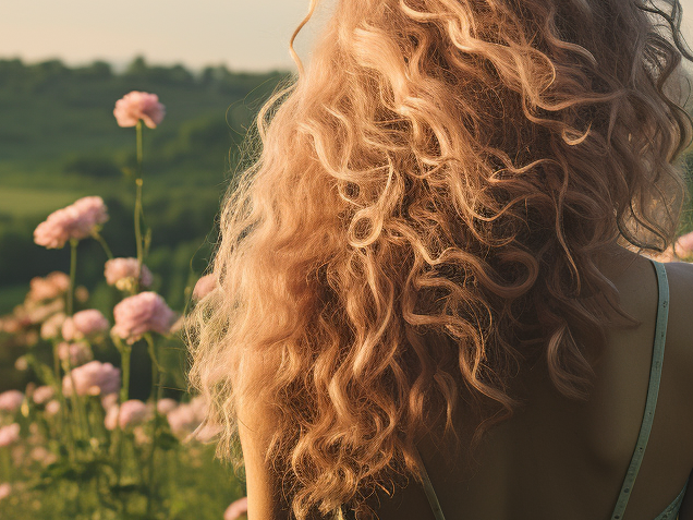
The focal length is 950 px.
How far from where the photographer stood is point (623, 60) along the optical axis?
120 cm

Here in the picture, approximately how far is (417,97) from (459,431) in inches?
16.2

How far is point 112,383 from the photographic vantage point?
3085 millimetres

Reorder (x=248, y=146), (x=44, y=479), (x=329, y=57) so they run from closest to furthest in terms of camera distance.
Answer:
(x=329, y=57) < (x=248, y=146) < (x=44, y=479)

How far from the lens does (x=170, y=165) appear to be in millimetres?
23429

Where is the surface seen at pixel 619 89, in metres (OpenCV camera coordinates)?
(0.34, -0.21, 1.16)

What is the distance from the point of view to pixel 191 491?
4088 millimetres

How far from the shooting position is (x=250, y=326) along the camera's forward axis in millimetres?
1291

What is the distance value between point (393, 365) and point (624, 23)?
53 centimetres

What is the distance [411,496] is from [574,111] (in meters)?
0.54

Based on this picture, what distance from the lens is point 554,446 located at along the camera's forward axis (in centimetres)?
117

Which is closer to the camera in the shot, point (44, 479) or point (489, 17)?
point (489, 17)

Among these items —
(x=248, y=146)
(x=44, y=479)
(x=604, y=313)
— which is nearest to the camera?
(x=604, y=313)

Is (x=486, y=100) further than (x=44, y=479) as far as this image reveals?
No

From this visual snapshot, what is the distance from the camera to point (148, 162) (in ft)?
73.3

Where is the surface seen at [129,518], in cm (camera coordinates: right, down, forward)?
(-61, 74, 283)

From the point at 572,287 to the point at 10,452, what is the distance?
5.31 meters

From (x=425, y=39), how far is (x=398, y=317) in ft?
1.14

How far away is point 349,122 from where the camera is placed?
1.26 m

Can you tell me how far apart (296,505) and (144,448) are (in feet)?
7.20

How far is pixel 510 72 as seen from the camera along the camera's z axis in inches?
44.7

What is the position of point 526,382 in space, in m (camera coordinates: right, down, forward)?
(0.22, 0.15, 1.16)

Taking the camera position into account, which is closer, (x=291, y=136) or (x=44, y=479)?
(x=291, y=136)
